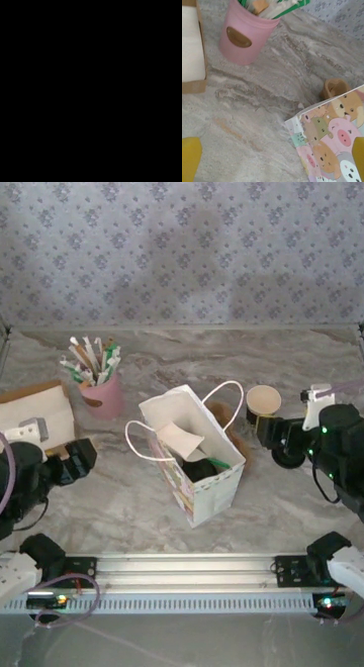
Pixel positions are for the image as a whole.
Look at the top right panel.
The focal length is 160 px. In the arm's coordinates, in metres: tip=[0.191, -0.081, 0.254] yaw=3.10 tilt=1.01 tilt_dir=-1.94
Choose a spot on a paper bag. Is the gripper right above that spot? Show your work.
Paper bag: pixel (335, 127)
Going straight down, the gripper lands at: (217, 160)
Gap right in the image ≈ 0.158 m
Gap up in the image ≈ 0.048 m
Image right, in the arm's axes = (cos(yaw), sin(yaw)) = (cos(3.10), sin(3.10)) = (-0.999, 0.042)
Image up, in the arm's axes = (-sin(yaw), cos(yaw)) = (-0.042, -0.999)
Move = gap right × image right + gap up × image up = 0.158 × (-0.999, 0.042) + 0.048 × (-0.042, -0.999) = (-0.160, -0.041) m
Goal = tip + move = (0.191, -0.081) + (-0.160, -0.041) = (0.031, -0.122) m
Length of the move = √((-0.160)² + (-0.041)²) = 0.165 m
Lined up (within 0.02 m)? 0.165 ≥ 0.02, so no
